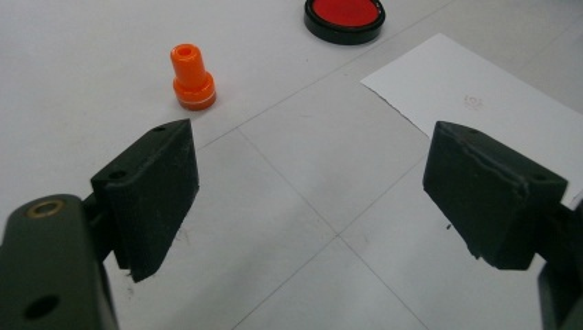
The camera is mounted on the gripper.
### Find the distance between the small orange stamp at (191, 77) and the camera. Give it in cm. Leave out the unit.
18.2

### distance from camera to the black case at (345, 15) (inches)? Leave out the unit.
9.7

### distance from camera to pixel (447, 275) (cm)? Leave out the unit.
14.8

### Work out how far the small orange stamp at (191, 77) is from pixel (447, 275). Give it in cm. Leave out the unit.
17.9

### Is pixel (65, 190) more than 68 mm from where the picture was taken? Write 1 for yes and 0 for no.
1

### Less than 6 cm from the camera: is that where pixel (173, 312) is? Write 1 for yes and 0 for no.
0

